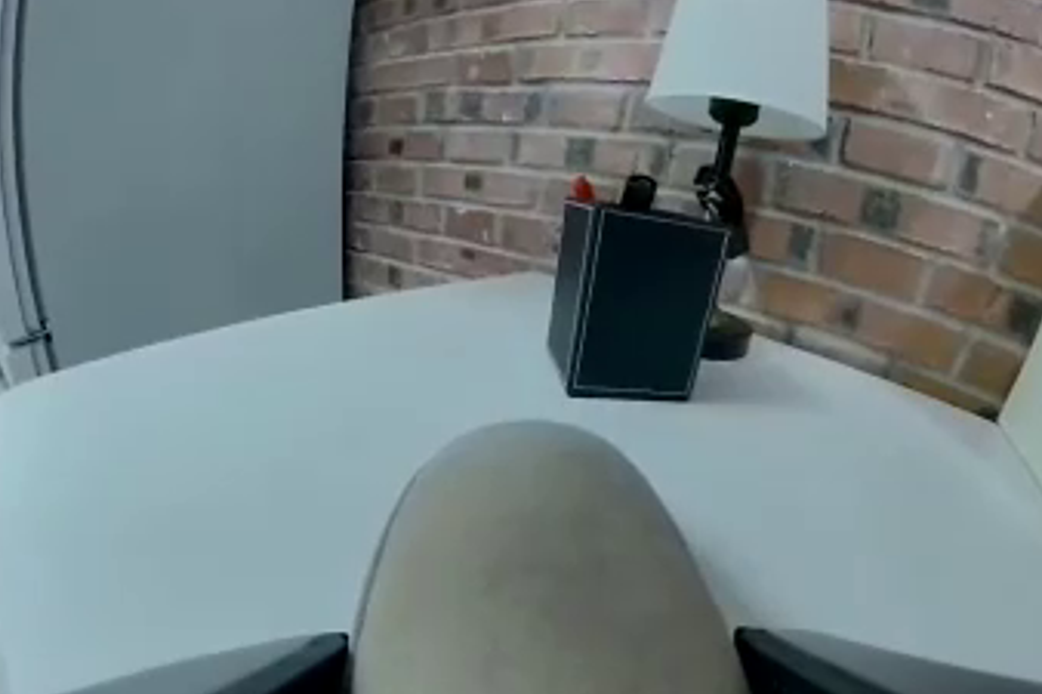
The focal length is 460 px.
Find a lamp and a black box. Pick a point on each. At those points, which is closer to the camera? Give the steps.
Lamp: at (744, 53), depth ≈ 29.3 cm
Black box: at (636, 272), depth ≈ 26.2 cm
Compare the depths: 26.2 < 29.3
Answer: black box
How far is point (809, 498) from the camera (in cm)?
23.3
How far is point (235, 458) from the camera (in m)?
0.193
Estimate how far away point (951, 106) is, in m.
0.332
